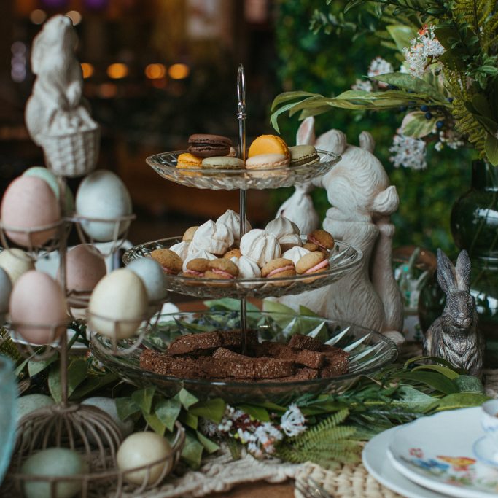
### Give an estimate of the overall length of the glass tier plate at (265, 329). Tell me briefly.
1.1 feet, roughly.

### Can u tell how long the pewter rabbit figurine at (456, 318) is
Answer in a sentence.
It comes to about 0.4 feet.

